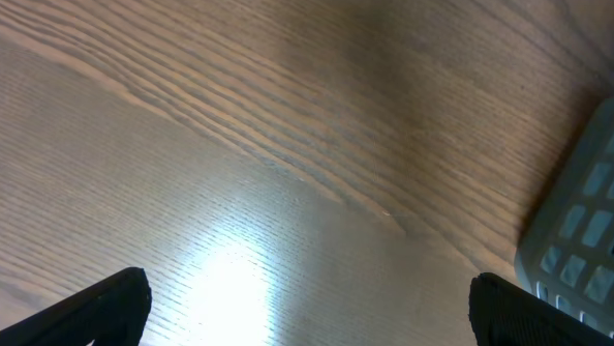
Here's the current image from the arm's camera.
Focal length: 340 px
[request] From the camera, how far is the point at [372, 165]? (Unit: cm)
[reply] 29.0 cm
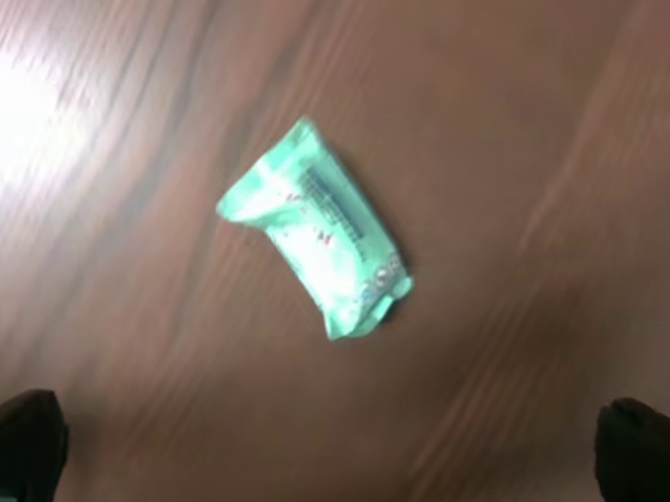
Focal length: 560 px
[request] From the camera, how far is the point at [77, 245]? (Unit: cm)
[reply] 33.5 cm
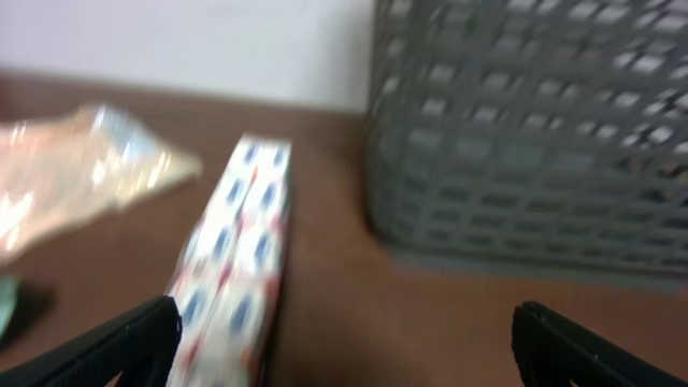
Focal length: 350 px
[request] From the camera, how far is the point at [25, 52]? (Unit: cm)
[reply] 56.8 cm
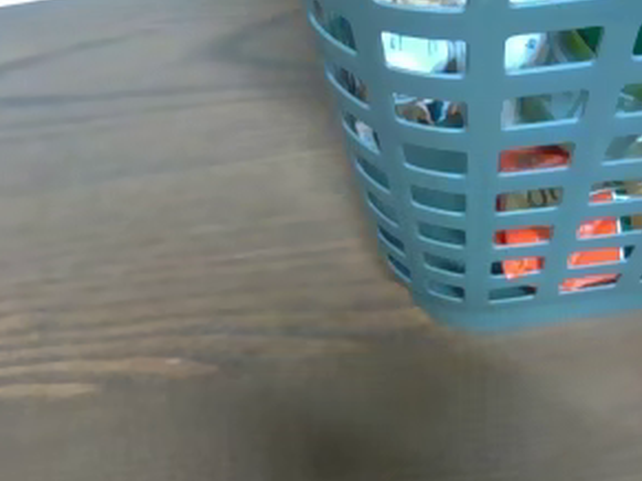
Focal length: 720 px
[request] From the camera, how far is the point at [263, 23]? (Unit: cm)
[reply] 53.3 cm
